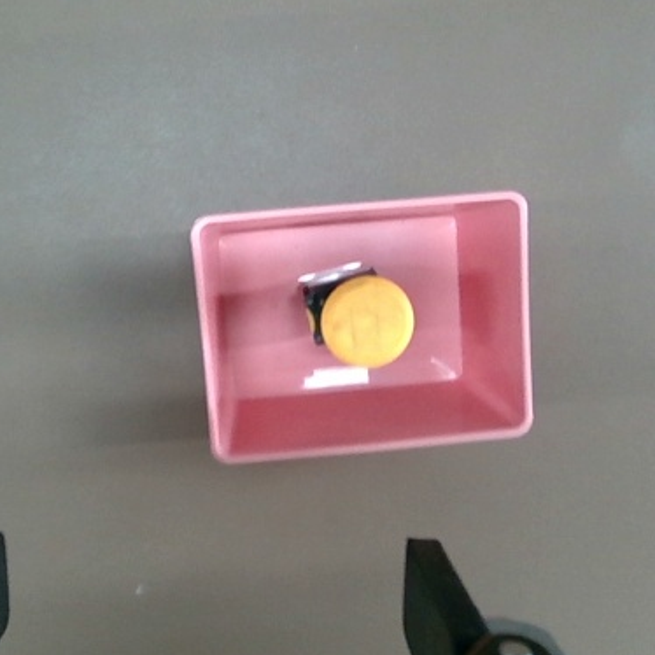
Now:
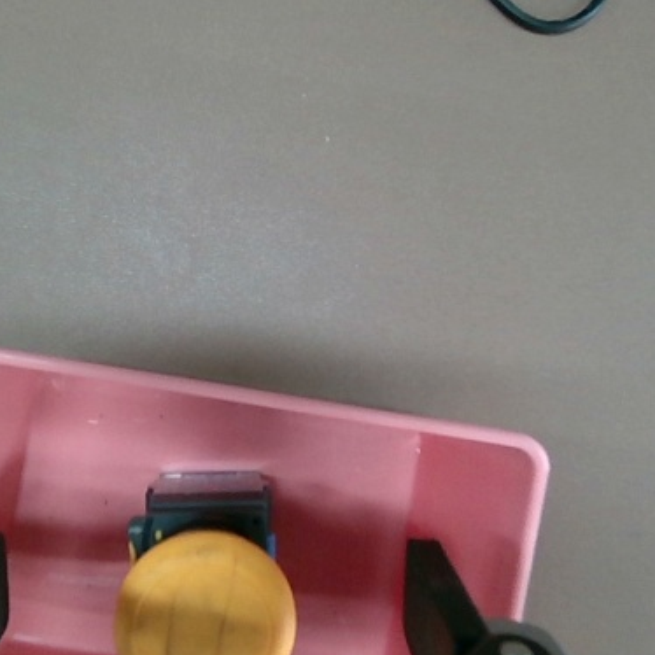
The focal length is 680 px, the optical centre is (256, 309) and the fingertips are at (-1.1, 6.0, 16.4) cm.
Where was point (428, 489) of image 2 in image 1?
[465, 247]
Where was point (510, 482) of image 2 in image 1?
[508, 222]
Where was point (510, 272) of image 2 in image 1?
[491, 103]
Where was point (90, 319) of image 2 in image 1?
[237, 198]
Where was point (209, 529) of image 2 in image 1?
[355, 277]
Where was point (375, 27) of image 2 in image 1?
out of view
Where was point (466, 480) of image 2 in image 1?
[485, 231]
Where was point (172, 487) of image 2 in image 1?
[318, 281]
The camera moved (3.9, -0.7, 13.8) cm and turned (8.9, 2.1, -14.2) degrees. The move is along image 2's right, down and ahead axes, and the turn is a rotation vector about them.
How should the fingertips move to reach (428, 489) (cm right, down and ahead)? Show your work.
Same point in image 1: (465, 247)
Lens distortion: small
Without the rotation = (465, 247) rotated by (-8.9, -2.1, 14.2) degrees = (435, 402)
Shift in y = 402 − 489 = -87 px
Pixels from centre = 402 − 309 = 93 px
Depth = (focal length × move down − pixels from centre × move ahead) ÷ shift = (680 × (-0.7) − 93 × 13.8) ÷ (-87) = (-476 − 1283.4) ÷ (-87) = -1759.4 ÷ (-87) = 20.2 cm
Right of the camera = (x − centre x) × depth ÷ focal length = (428 − 256) × 20.2 ÷ 680 = 5.1 cm
Down from the camera = (y − centre y) × depth ÷ focal length = (489 − 309) × 20.2 ÷ 680 = 5.3 cm
From the fingertips = (right, down, depth) − fingertips = (5.1, 5.3, 20.2) − (-1.1, 6.0, 16.4) = (6.2, -0.7, 3.8) cm
Is that point where the fingertips would close? no
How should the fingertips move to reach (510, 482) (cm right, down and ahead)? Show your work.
Same point in image 1: (508, 222)
Lens distortion: small
Without the rotation = (508, 222) rotated by (-8.9, -2.1, 14.2) degrees = (480, 388)
Shift in y = 388 − 482 = -94 px
Pixels from centre = 388 − 309 = 79 px
Depth = (focal length × move down − pixels from centre × move ahead) ÷ shift = (680 × (-0.7) − 79 × 13.8) ÷ (-94) = (-476 − 1090.2) ÷ (-94) = -1566.2 ÷ (-94) = 16.7 cm
Right of the camera = (x − centre x) × depth ÷ focal length = (510 − 256) × 16.7 ÷ 680 = 6.2 cm
Down from the camera = (y − centre y) × depth ÷ focal length = (482 − 309) × 16.7 ÷ 680 = 4.2 cm
From the fingertips = (right, down, depth) − fingertips = (6.2, 4.2, 16.7) − (-1.1, 6.0, 16.4) = (7.3, -1.8, 0.3) cm
Is that point where the fingertips would close? no
